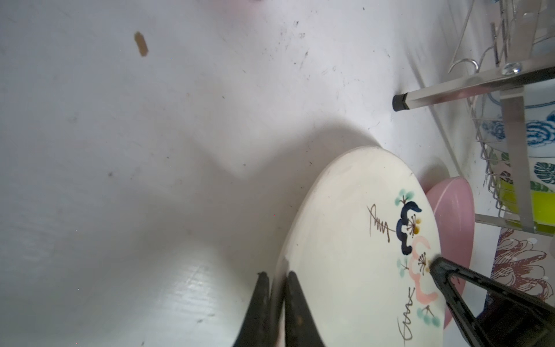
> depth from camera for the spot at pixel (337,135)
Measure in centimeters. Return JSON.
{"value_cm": 16.1}
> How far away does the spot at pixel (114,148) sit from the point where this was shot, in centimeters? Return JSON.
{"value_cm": 8.5}
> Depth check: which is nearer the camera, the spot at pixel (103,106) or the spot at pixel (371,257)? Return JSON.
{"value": "spot at pixel (103,106)"}
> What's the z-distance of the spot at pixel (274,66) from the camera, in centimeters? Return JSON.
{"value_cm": 12.3}
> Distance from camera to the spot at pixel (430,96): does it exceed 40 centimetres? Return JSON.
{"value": false}
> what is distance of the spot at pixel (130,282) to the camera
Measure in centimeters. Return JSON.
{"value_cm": 9.3}
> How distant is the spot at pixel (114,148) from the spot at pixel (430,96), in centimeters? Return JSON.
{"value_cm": 23.7}
